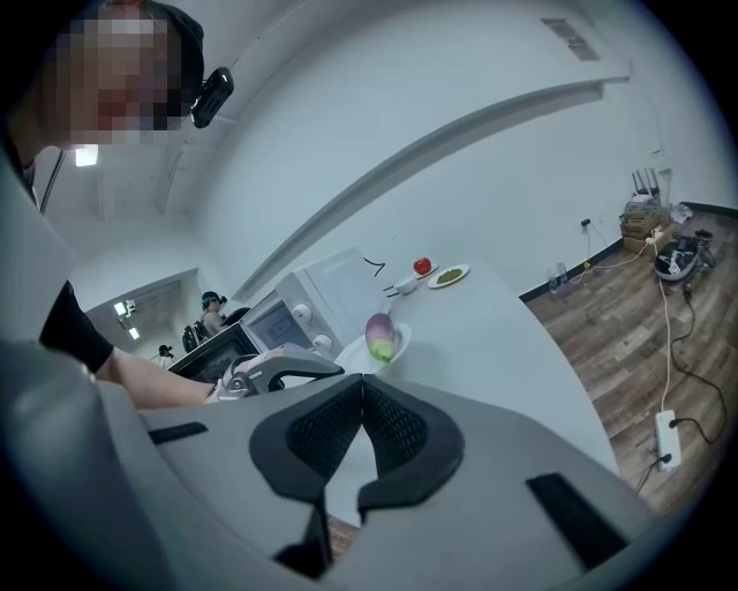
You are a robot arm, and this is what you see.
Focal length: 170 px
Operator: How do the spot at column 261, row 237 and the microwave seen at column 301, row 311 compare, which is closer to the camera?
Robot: microwave seen at column 301, row 311
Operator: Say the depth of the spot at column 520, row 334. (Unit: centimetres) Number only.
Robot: 21.0
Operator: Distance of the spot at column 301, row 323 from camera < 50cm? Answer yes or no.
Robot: Yes
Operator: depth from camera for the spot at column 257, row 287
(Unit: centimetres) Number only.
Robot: 203.4
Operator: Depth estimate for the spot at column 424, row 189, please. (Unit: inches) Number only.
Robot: 45.2
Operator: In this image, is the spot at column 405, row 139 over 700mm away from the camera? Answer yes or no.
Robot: Yes
